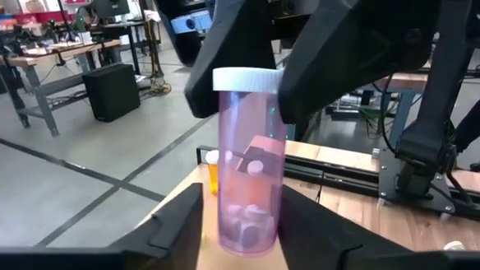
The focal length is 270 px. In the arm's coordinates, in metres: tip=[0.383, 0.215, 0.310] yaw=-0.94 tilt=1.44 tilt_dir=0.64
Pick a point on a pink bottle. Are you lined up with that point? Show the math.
Pink bottle: at (247, 160)
Going straight down, the gripper lands at: (243, 196)
Gap right in the image ≈ 0.002 m
Gap up in the image ≈ -0.013 m, ignoring height (the point only appears above the landing spot because of the viewpoint)
Image right, in the arm's axes = (cos(yaw), sin(yaw)) = (cos(-0.94), sin(-0.94)) = (0.590, -0.808)
Image up, in the arm's axes = (-sin(yaw), cos(yaw)) = (0.808, 0.590)
Move = gap right × image right + gap up × image up = 0.002 × (0.590, -0.808) + (-0.013) × (0.808, 0.590) = (-0.009, -0.009) m
Goal = tip + move = (0.383, 0.215) + (-0.009, -0.009) = (0.374, 0.206) m
Distance to move = √((-0.009)² + (-0.009)²) = 0.013 m
Lined up (within 0.02 m)? 0.013 < 0.02, so yes
